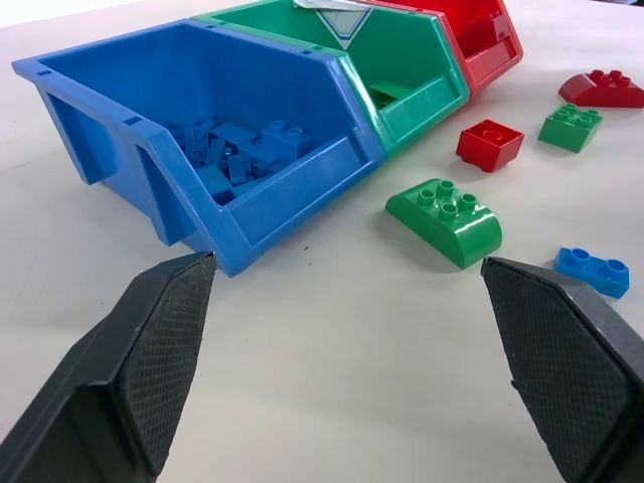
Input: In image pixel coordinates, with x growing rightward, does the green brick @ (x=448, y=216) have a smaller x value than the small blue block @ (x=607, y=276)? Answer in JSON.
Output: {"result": "yes"}
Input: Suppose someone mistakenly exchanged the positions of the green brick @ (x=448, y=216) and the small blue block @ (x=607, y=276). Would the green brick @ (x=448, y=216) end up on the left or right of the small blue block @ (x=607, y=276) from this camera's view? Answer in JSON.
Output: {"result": "right"}
